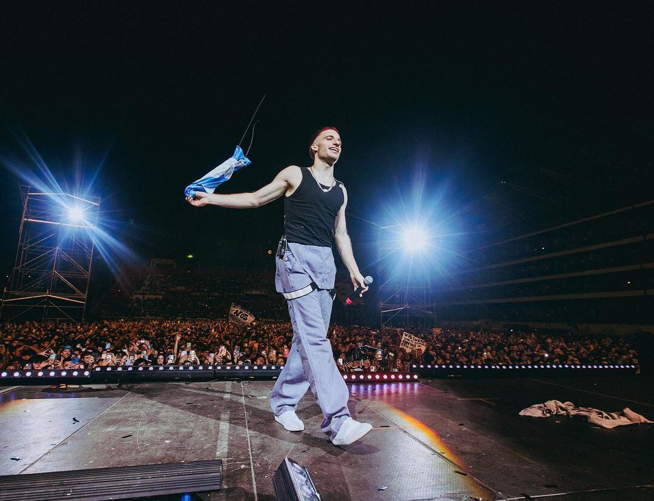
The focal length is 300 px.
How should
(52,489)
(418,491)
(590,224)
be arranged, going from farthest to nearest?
1. (590,224)
2. (418,491)
3. (52,489)

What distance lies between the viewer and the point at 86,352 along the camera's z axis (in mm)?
7137

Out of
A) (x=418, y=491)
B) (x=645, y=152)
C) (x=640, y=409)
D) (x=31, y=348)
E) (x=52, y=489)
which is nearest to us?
(x=52, y=489)

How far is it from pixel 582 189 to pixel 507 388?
25903 millimetres

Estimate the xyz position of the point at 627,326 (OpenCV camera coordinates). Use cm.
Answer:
(1912, 485, 1938)

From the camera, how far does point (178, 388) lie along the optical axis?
3.74 m

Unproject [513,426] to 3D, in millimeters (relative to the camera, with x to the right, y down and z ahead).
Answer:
(1643, 1549, 2688)

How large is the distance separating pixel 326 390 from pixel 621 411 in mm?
3457

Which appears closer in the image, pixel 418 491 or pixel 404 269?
pixel 418 491

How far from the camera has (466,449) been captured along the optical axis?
210cm

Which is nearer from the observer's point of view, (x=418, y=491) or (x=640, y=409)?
(x=418, y=491)

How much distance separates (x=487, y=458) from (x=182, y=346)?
8500 mm

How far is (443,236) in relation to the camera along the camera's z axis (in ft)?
124

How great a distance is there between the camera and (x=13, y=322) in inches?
659

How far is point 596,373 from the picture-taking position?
6.42 m

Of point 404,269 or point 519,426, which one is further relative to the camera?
point 404,269

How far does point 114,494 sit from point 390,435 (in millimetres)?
1764

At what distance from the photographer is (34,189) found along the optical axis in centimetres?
1694

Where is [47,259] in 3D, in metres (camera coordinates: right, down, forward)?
(-18.66, 0.61, 20.34)

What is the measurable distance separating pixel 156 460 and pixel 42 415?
170 cm

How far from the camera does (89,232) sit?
64.1ft

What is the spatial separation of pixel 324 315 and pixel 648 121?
20784mm

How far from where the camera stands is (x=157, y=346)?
29.5 ft
